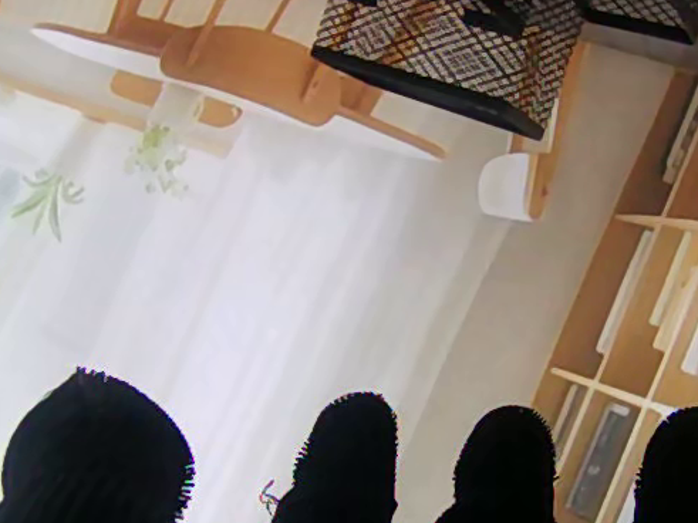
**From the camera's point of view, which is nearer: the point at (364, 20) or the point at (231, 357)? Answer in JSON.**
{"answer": "point at (364, 20)"}

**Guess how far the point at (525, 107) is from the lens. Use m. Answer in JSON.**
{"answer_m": 0.320}

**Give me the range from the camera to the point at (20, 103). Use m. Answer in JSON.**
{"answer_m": 0.749}

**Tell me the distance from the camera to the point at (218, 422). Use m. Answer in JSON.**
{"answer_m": 0.574}

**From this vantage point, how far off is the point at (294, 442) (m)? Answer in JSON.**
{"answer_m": 0.547}

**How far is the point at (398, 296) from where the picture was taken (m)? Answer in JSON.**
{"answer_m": 0.546}

